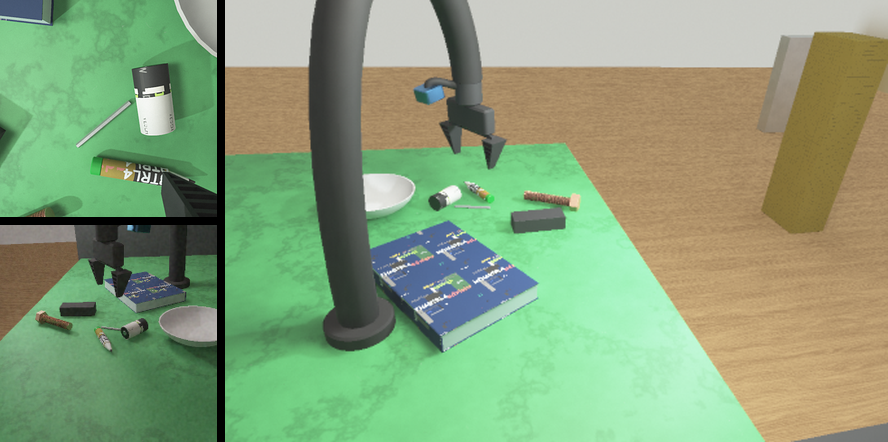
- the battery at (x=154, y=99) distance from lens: 193 millimetres
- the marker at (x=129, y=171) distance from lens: 224 millimetres
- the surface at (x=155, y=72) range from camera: 188 millimetres
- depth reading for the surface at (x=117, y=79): 224 millimetres
